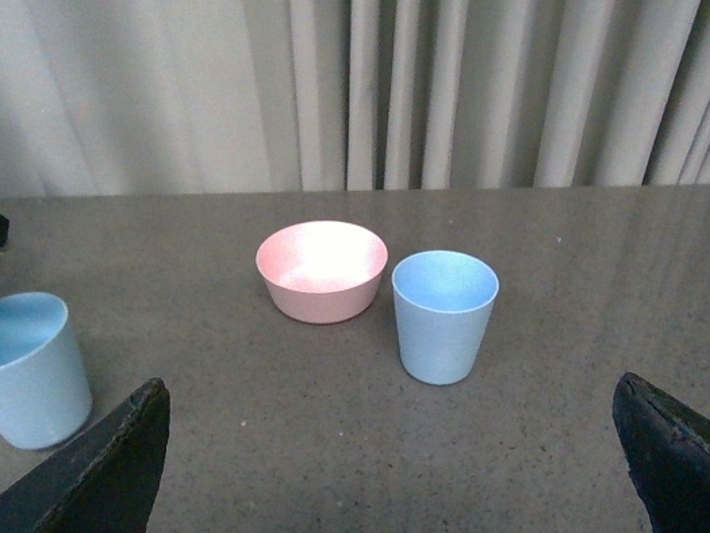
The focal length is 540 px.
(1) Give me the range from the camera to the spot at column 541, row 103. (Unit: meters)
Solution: 0.697
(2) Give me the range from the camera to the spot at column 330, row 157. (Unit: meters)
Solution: 0.707
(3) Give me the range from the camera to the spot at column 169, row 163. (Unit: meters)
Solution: 0.718
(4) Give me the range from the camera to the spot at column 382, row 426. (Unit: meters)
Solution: 0.389
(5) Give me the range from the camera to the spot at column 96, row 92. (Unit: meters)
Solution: 0.658
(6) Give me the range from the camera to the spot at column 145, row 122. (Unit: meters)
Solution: 0.684
